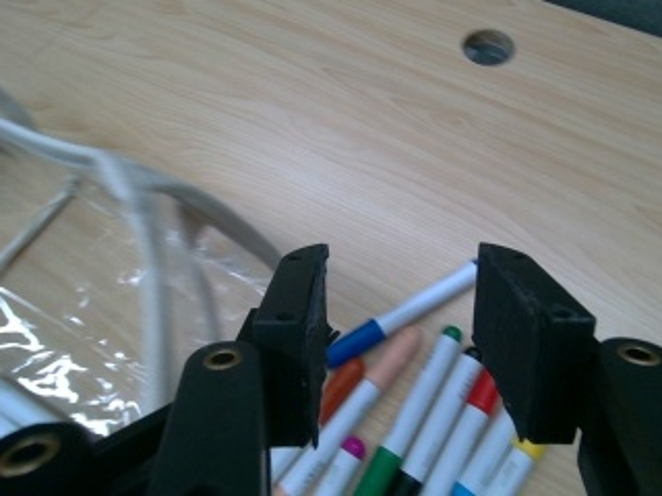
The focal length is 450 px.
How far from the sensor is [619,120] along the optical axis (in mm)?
362

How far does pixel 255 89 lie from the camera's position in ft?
1.38

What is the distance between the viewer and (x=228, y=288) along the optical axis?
33.8 cm

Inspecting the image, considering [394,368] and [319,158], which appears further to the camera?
[319,158]

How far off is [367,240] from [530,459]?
18.0 centimetres

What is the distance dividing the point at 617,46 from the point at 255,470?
1.611ft

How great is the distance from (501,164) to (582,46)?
0.16 m

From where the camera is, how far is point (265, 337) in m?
0.07

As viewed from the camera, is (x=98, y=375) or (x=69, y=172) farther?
(x=69, y=172)

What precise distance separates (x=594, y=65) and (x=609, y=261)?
7.76 inches

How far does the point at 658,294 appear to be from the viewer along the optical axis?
298 mm

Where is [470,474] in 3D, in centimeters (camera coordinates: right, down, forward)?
(8.2, 13.3, 25.7)

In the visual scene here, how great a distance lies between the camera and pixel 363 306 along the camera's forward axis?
12.60 inches

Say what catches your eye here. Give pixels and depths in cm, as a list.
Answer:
- blue marker (412, 311): 30.1 cm
- pouch (81, 311): 34.3 cm

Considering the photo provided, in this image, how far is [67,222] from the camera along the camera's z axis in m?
0.38

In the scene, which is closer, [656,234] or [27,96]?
[656,234]

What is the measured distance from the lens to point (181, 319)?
33.0 centimetres

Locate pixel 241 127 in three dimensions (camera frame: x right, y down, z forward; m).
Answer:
(-0.078, -0.107, 0.402)
